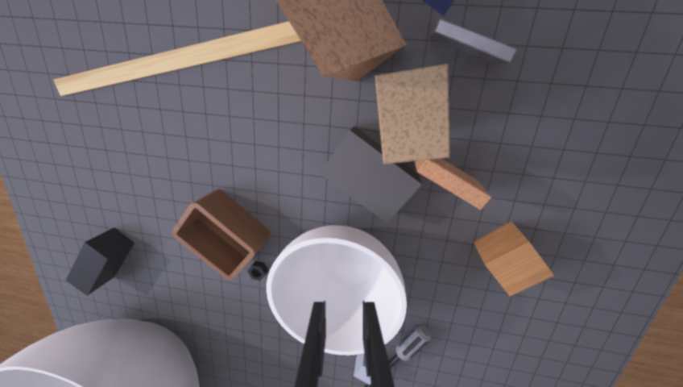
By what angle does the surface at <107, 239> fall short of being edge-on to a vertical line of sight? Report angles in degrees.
0

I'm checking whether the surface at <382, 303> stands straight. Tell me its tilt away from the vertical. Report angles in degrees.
28

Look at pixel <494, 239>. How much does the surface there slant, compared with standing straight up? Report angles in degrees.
0

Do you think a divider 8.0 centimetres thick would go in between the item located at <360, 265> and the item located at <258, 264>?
No

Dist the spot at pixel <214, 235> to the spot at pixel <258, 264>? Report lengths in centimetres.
5.9

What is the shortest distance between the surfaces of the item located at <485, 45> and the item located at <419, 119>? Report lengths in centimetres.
2.3

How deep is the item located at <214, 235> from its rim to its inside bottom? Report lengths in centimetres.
3.7

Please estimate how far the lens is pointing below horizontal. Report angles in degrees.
68

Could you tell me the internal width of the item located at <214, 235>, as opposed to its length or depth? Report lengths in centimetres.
4.2

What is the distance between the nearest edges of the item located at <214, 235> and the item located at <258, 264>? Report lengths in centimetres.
0.6

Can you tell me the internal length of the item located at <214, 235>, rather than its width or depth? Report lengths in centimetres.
6.9

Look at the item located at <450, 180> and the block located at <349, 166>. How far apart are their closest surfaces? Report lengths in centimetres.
0.9

